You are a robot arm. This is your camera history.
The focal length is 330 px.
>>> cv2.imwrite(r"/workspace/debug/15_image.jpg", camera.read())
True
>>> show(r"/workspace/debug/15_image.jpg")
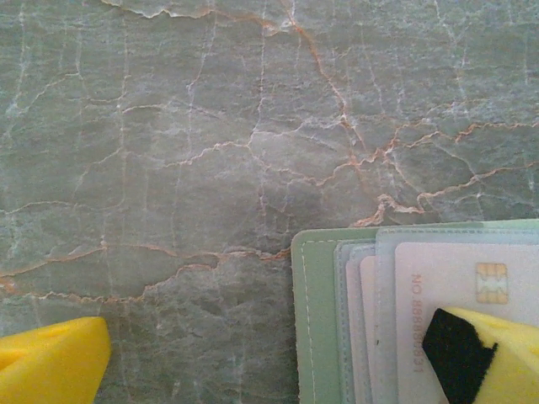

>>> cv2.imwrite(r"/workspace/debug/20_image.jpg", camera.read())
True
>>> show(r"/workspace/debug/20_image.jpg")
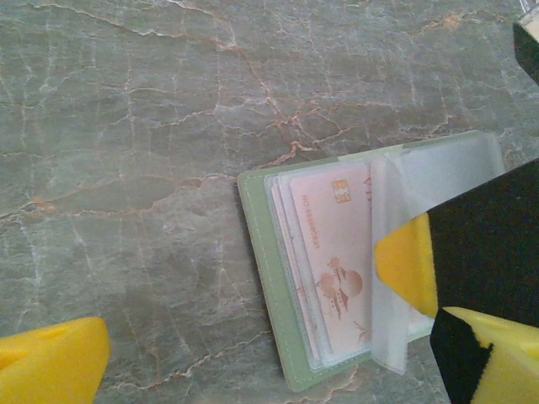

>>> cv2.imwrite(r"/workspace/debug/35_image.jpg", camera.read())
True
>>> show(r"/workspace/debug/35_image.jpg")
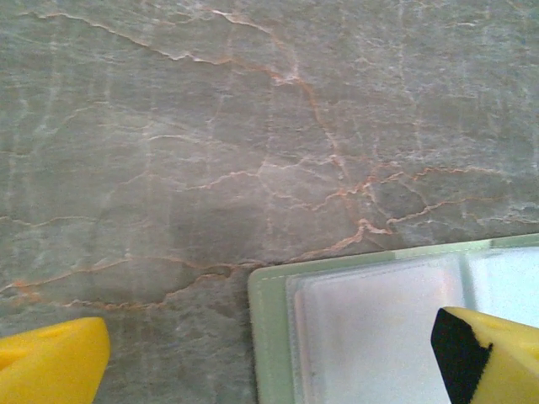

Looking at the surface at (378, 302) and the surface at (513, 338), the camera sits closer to the surface at (513, 338).
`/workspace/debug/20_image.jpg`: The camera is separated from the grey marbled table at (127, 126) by 16.0 cm.
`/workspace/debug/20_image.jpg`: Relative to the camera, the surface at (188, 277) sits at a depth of 15.4 cm.
